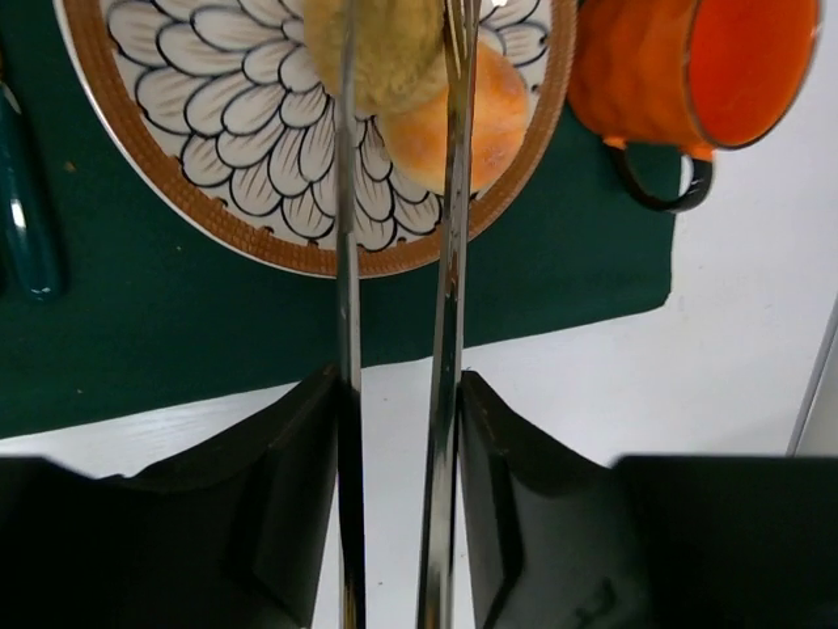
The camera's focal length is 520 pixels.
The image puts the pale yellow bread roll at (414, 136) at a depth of 22 centimetres.
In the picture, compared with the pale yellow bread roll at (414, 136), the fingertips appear lower.
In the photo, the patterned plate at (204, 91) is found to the left of the gripper.
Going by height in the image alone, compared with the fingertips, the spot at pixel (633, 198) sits higher.
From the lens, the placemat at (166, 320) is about 23 centimetres away.
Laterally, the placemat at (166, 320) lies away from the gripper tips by 11 centimetres to the left.
